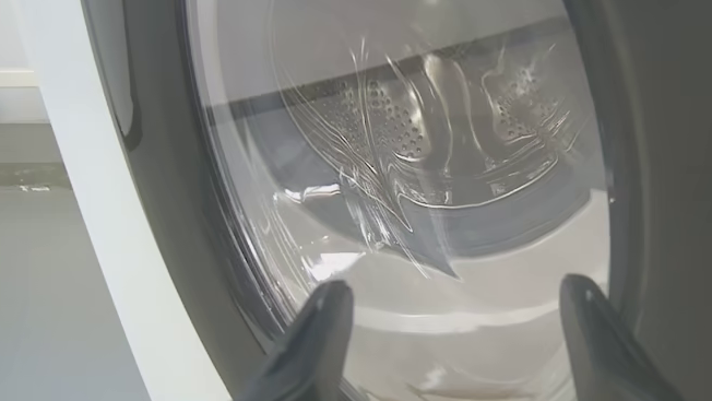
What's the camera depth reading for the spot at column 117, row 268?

approximately 49.1 centimetres

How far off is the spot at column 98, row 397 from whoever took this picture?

approximately 74.6 centimetres

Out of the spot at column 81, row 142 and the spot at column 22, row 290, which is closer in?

the spot at column 81, row 142

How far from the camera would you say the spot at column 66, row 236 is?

approximately 105.2 centimetres

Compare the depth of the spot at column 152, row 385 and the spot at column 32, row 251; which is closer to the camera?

the spot at column 152, row 385

